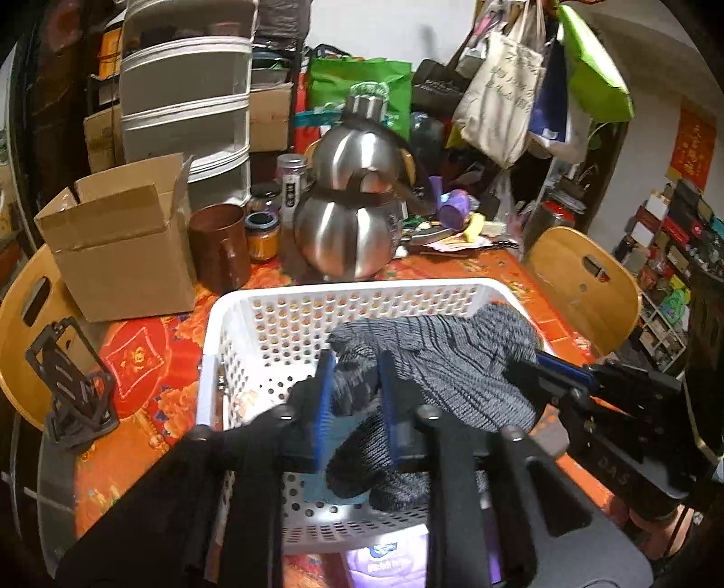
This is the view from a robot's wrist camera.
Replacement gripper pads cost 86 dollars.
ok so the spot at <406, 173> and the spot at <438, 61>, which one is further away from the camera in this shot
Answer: As for the spot at <406, 173> and the spot at <438, 61>, the farther away is the spot at <438, 61>.
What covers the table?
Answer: A red-orange patterned tablecloth
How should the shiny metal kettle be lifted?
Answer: Hold it by its handle and keep it upright, in case there is hot liquid inside.
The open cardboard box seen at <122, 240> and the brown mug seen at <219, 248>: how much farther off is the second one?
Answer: The additional distance from the camera to the brown mug seen at <219, 248>, beyond the open cardboard box seen at <122, 240>, is 10.8 cm.
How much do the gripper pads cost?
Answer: 86 dollars
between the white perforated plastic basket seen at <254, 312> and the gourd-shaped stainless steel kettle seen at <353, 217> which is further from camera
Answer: Of the pair the white perforated plastic basket seen at <254, 312> and the gourd-shaped stainless steel kettle seen at <353, 217>, the one farther out is the gourd-shaped stainless steel kettle.
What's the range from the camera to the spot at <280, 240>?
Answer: Relative to the camera, the spot at <280, 240> sits at a depth of 51.1 cm.
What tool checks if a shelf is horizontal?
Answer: A spirit level
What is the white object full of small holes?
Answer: A plastic basket
